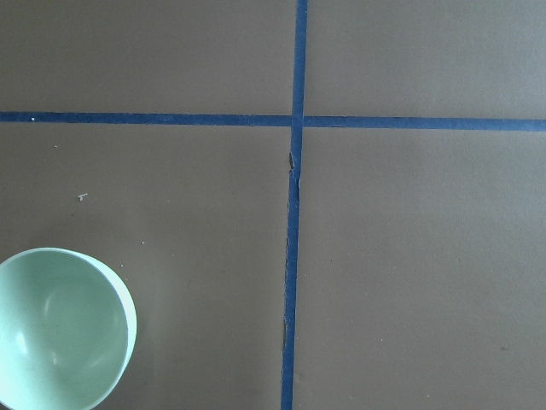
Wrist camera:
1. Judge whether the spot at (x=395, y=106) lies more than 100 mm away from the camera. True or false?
true
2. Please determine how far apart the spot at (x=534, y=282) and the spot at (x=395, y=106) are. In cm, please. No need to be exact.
I'd say 19 cm.
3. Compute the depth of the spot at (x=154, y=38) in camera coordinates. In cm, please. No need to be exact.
Maybe 37 cm.
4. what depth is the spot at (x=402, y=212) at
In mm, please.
350 mm.
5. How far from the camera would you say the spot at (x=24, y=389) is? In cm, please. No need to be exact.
The camera is 33 cm from the spot at (x=24, y=389).
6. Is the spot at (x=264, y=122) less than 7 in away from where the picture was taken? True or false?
false
